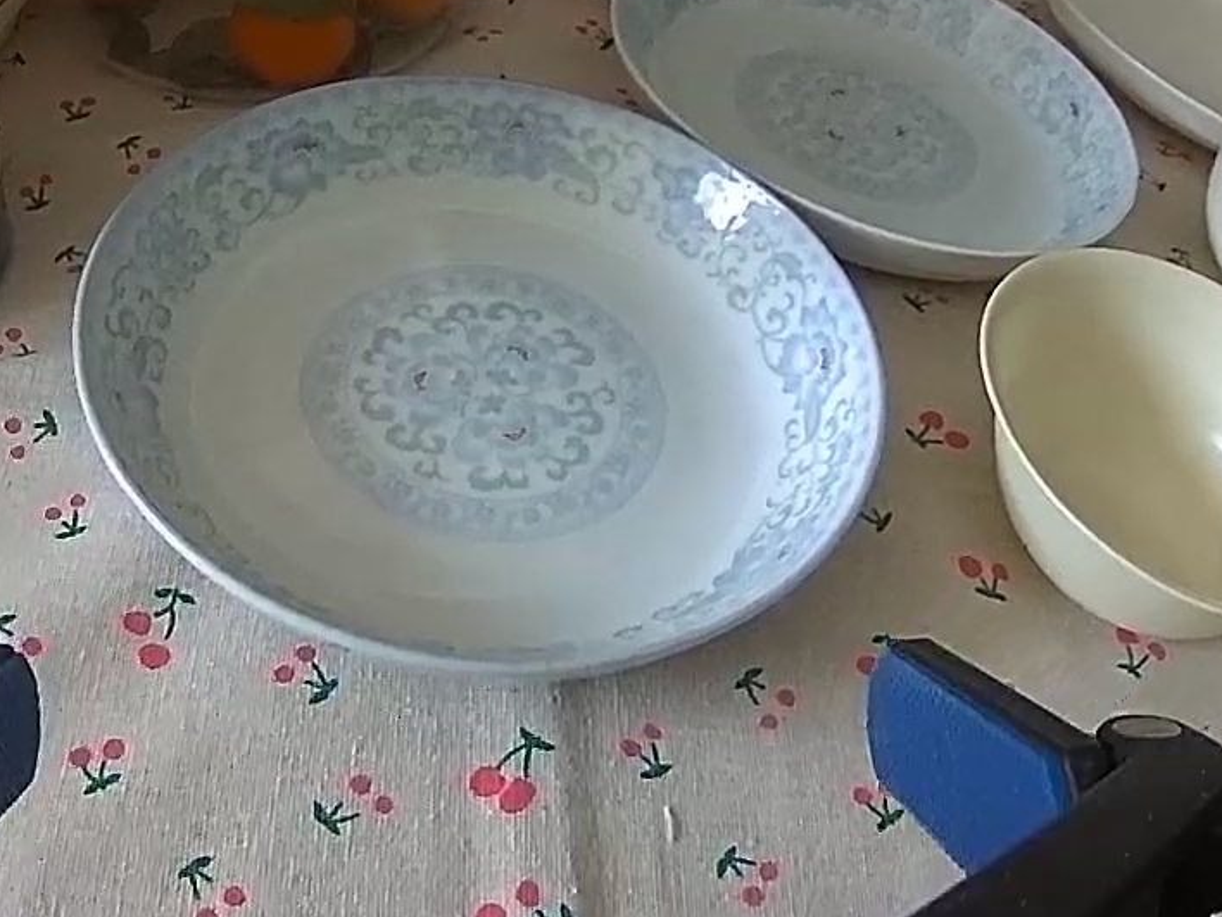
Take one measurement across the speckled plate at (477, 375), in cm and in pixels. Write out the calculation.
Real size: about 17.3 cm
Edges: (77, 371), (881, 384)
Size in the image = sqrt((881 - 77)^2 + (384 - 371)^2) = 804 px
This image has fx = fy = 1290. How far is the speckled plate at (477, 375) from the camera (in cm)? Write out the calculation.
Distance from the camera = focal length * real size / size in the image = 1290 * 17.3 / 804 = 27.8 cm
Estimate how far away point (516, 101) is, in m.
0.336
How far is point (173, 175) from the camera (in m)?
0.300
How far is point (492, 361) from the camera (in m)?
0.304
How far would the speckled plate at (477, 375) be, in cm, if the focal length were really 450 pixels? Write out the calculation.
Distance from the camera = focal length * real size / size in the image = 450 * 17.3 / 804 = 9.7 cm
